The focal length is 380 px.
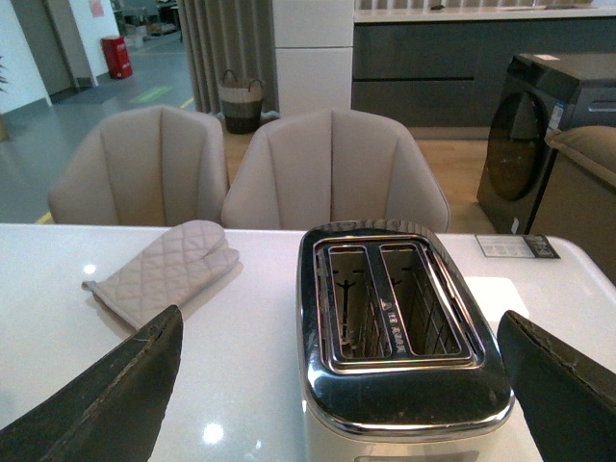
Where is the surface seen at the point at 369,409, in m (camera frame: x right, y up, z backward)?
(0.040, -0.113, -0.248)

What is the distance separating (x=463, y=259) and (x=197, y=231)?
49.6cm

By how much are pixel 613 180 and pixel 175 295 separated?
1380 mm

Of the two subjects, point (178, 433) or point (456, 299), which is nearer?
point (456, 299)

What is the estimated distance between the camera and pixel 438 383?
0.857 ft

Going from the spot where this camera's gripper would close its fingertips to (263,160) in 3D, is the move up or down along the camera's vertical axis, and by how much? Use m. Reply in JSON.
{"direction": "up", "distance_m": 0.193}

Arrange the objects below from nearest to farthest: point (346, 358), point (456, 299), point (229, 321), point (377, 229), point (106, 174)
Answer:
point (346, 358), point (456, 299), point (377, 229), point (229, 321), point (106, 174)

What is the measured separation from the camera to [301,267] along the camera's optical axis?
380 mm

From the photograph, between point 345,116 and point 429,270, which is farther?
point 345,116

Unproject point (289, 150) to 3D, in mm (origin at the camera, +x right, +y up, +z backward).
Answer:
(-43, 195, -883)

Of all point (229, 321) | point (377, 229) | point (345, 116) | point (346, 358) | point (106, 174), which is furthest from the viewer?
point (106, 174)

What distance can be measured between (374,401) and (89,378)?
0.217 m

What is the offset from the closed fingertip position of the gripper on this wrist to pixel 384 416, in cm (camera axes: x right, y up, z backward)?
(4.1, -9.3, -14.3)

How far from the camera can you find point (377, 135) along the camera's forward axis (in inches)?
34.34

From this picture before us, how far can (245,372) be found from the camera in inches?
19.75

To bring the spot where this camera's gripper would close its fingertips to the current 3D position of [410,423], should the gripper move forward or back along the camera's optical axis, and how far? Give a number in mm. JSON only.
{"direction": "forward", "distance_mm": 140}

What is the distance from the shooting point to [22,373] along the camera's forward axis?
0.503m

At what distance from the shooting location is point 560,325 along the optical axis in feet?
1.850

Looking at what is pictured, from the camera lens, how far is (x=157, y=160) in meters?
0.981

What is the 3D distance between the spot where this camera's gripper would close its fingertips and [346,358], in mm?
198

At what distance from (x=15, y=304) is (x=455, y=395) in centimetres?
67.6

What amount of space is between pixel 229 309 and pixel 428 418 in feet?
1.348

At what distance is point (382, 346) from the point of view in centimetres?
30.8

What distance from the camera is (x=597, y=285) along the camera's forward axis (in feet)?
2.088

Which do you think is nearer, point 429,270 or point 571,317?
point 429,270

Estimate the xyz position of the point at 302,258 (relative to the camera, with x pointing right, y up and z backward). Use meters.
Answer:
(-0.005, -0.024, -0.392)

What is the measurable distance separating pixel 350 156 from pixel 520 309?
1.581ft
